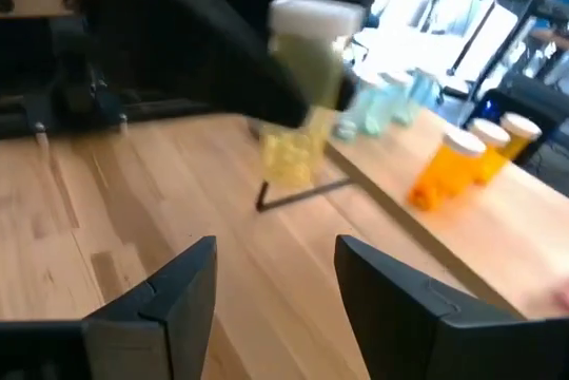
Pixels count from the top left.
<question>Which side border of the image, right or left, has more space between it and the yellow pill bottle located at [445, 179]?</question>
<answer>left</answer>
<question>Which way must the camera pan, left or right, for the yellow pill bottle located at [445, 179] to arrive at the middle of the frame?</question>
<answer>right</answer>
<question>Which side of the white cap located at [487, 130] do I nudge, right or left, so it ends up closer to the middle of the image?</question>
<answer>right</answer>
